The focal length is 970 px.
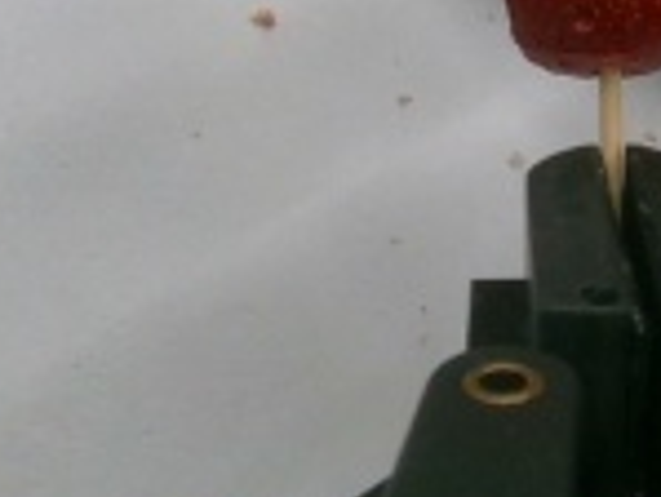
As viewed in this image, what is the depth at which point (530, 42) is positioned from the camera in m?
0.094

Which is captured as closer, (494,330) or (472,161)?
(494,330)

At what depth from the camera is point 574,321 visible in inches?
3.04

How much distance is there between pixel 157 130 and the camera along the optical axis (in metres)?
0.175

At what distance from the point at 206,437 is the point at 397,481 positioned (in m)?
0.087

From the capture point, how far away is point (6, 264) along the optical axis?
162 mm

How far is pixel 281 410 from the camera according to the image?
0.149 meters

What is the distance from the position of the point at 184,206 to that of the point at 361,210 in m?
0.029

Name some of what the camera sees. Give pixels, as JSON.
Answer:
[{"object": "skewer", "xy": [605, 113]}]

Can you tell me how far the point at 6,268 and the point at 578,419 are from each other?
0.379 ft

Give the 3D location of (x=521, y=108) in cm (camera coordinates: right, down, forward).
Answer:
(3.6, -2.6, 17.7)

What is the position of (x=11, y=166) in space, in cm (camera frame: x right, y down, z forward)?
(-5.1, -1.4, 17.1)

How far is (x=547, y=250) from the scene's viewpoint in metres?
0.086

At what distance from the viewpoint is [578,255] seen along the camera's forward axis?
0.279 feet

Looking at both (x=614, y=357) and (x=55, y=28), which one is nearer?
(x=614, y=357)

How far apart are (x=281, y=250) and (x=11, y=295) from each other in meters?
0.041

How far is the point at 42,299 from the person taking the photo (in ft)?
0.520

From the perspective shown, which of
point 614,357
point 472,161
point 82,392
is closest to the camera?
point 614,357
